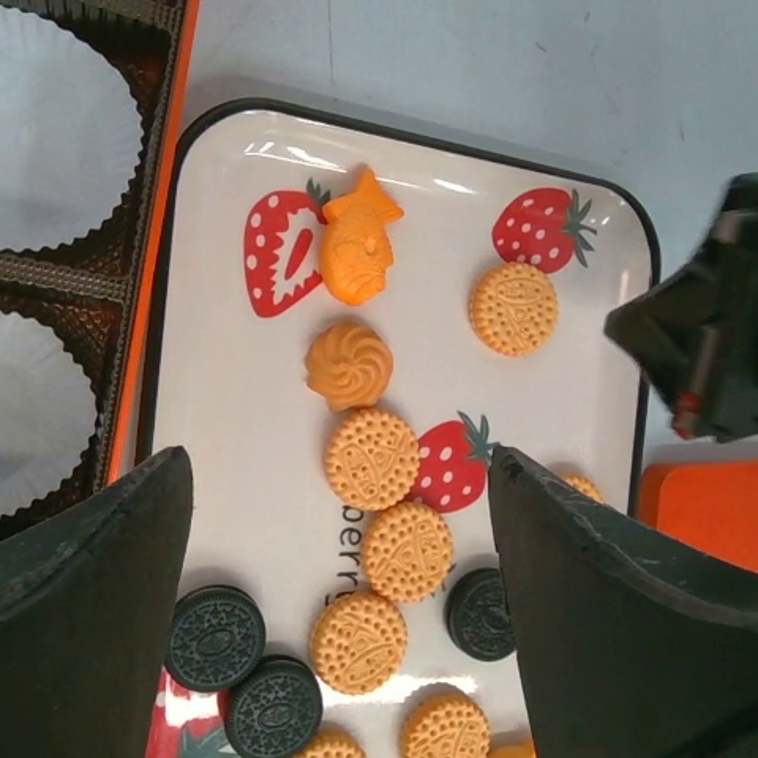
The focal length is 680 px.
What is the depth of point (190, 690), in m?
0.29
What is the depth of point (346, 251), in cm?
30.5
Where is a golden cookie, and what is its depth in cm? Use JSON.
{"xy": [359, 638], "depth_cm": 31.8}
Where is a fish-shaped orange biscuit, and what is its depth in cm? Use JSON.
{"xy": [354, 245], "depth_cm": 30.6}
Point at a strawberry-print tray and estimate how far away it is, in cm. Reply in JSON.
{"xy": [270, 157], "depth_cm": 30.8}
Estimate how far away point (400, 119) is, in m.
0.34
